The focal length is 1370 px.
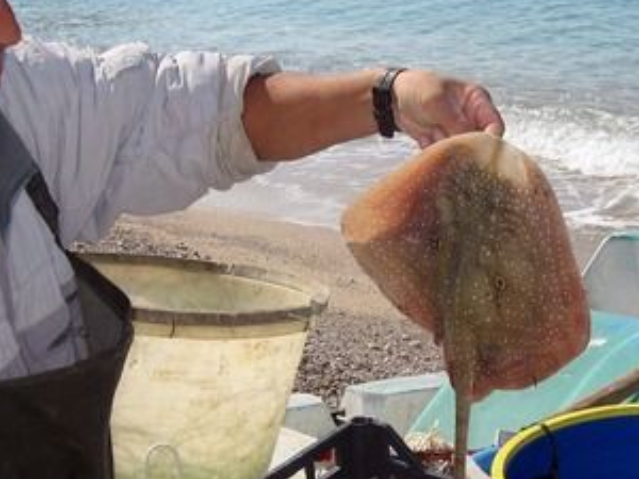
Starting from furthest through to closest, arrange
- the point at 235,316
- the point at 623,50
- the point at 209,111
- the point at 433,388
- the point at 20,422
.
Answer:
the point at 623,50 > the point at 433,388 > the point at 235,316 > the point at 209,111 > the point at 20,422

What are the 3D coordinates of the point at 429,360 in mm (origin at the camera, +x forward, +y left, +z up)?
(9107, -727, -805)

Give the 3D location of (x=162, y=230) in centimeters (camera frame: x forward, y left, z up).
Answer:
(1271, 141, 8)

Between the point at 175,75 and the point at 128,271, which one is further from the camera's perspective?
the point at 128,271

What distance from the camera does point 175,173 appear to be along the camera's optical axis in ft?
9.41

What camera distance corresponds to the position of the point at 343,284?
430 inches

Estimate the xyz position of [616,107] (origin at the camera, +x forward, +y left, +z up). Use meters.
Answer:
(17.51, -3.84, 1.71)

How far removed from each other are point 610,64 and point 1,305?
18.5 metres

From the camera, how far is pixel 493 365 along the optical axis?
247cm

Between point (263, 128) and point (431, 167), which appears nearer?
point (431, 167)

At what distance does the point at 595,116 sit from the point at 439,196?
1509 centimetres

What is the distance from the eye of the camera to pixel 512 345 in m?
2.46

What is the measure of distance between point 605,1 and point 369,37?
5.34 m

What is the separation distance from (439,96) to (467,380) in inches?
23.6

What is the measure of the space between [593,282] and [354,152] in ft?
29.3

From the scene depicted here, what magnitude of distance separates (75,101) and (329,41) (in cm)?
2066

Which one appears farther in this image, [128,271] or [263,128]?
[128,271]

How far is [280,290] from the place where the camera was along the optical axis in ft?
12.5

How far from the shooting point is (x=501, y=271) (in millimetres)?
2438

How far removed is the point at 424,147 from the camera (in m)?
2.73

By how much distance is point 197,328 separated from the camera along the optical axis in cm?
343

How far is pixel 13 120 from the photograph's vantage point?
261 centimetres

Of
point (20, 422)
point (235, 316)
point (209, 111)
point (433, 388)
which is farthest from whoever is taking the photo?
point (433, 388)
